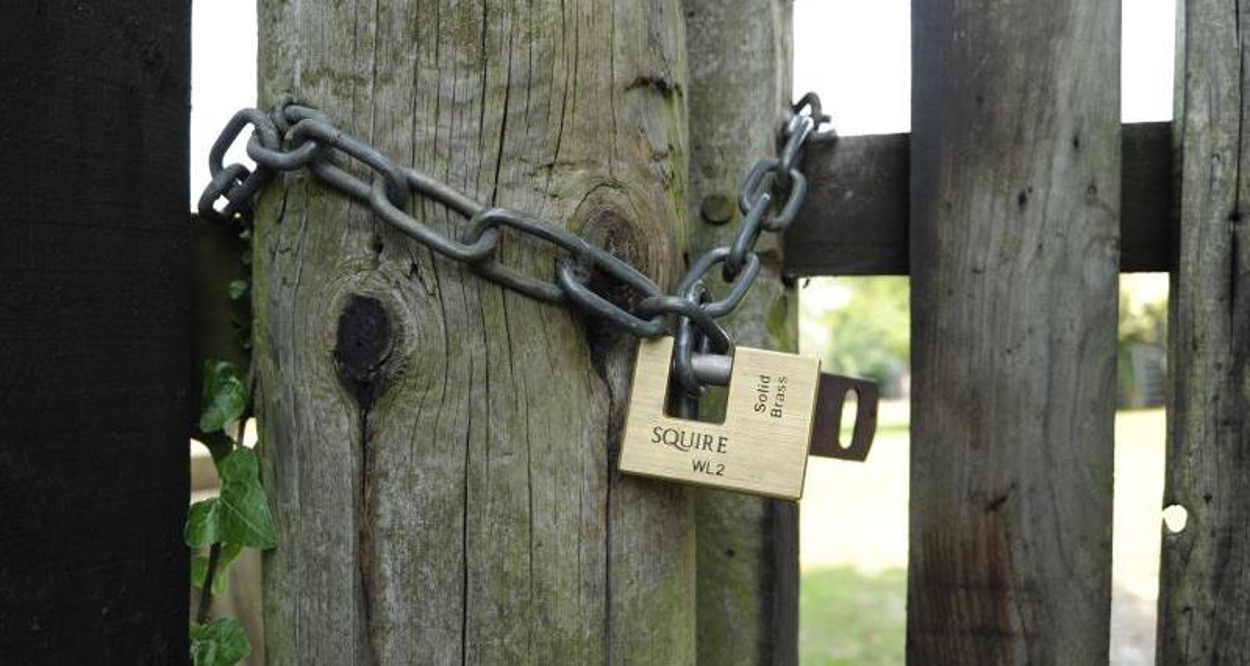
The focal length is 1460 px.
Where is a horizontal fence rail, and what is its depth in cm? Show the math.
Position in the image: (880, 207)
Endpoints: (799, 213), (1171, 194)
Size in pixels = sqrt((1171 - 799)**2 + (213 - 194)**2) = 372 px
True size ~ 17.8 cm
Depth = focal length * true size / size in pixels = 1460 * 17.8 / 372 = 69.9 cm
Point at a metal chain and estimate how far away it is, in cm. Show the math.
Position in the image: (485, 224)
Endpoints: (208, 163), (757, 266)
Size in pixels = sqrt((757 - 208)**2 + (266 - 163)**2) = 559 px
True size ~ 21.0 cm
Depth = focal length * true size / size in pixels = 1460 * 21.0 / 559 = 54.8 cm
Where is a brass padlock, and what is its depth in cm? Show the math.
Position in the image: (735, 440)
Endpoints: (625, 427), (811, 422)
Size in pixels = sqrt((811 - 625)**2 + (427 - 422)**2) = 186 px
True size ~ 7.1 cm
Depth = focal length * true size / size in pixels = 1460 * 7.1 / 186 = 55.7 cm
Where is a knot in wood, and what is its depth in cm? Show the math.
Position in the image: (363, 347)
Endpoints: (361, 407), (364, 296)
Size in pixels = sqrt((364 - 361)**2 + (407 - 296)**2) = 111 px
True size ~ 4.2 cm
Depth = focal length * true size / size in pixels = 1460 * 4.2 / 111 = 55.2 cm
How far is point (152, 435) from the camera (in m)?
0.58
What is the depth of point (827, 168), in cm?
70.1
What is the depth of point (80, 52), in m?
0.55
